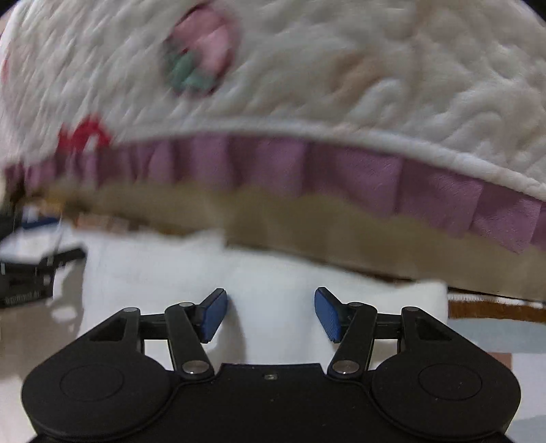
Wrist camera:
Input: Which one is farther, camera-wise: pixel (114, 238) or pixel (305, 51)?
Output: pixel (114, 238)
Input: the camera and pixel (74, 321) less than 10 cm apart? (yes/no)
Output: no
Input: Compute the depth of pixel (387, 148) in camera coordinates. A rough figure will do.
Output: 13 cm
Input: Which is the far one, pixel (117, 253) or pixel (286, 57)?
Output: pixel (117, 253)
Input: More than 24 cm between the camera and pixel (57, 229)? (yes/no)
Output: yes
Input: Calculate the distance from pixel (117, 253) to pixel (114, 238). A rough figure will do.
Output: 4 cm
